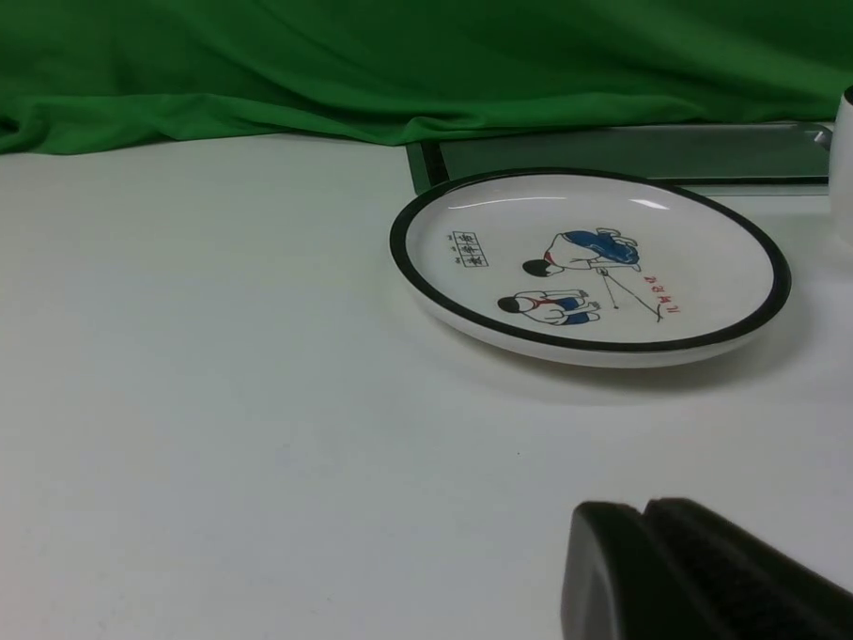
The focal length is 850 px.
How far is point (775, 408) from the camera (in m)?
0.35
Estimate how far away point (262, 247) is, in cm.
47.8
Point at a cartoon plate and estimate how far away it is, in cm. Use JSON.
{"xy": [591, 269], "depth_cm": 43.6}
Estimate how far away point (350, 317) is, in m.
0.42
